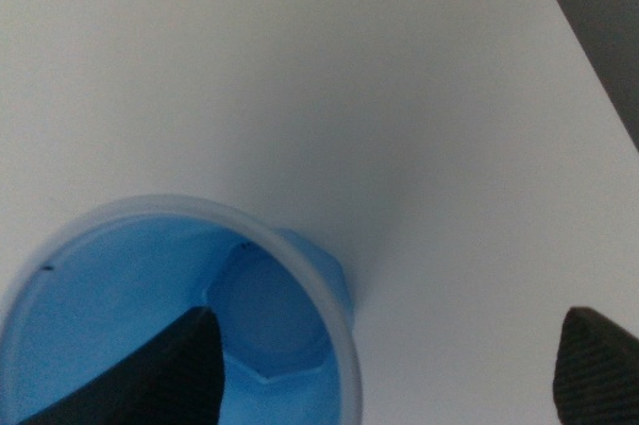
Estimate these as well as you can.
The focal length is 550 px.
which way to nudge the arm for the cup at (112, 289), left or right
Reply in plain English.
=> In this image, the cup at (112, 289) sits on the gripper's left.
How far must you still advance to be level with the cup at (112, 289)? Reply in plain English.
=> Only counting the approach direction, the cup at (112, 289) is forward of the fingertip plane by 0.8 centimetres.
